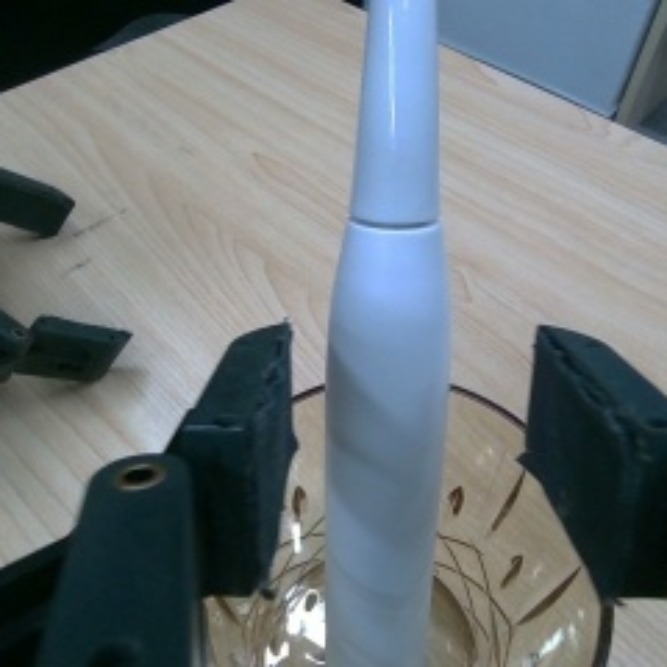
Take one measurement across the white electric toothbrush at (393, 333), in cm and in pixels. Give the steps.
True size ≈ 1.8 cm
Opposite edges: (329, 333), (448, 333)
Apparent size = 448 - 329 = 119 px
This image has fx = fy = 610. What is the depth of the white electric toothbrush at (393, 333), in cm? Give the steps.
Distance = focal length · true size / apparent size = 610 · 1.8 / 119 = 9.2 cm
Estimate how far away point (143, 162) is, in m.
0.341
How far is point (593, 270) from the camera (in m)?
0.299
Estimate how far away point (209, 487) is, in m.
0.072
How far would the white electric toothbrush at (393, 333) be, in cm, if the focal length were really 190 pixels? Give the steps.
Distance = focal length · true size / apparent size = 190 · 1.8 / 119 = 2.9 cm
